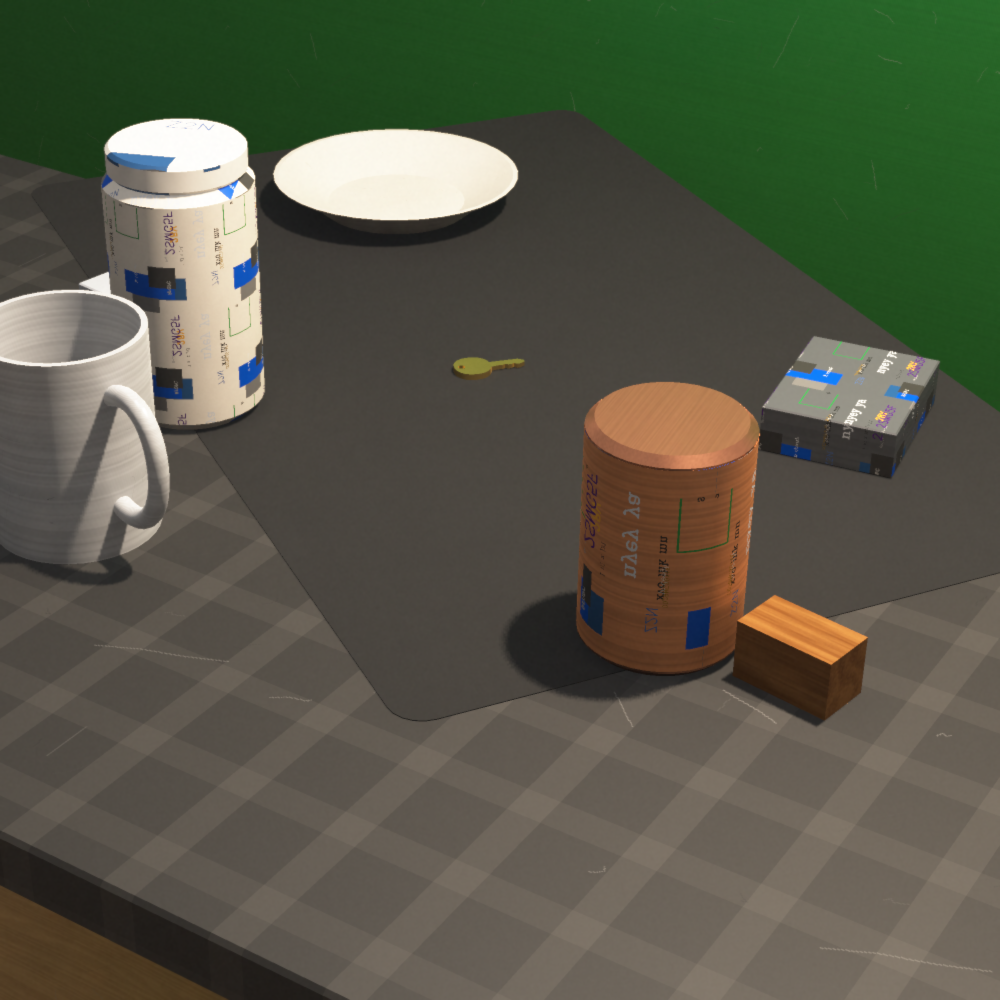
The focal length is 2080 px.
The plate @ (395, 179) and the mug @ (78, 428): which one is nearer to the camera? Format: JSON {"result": "mug"}
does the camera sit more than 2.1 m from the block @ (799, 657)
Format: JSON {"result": false}
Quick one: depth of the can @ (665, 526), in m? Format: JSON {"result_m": 0.86}
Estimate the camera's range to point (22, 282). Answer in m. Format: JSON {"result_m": 1.25}
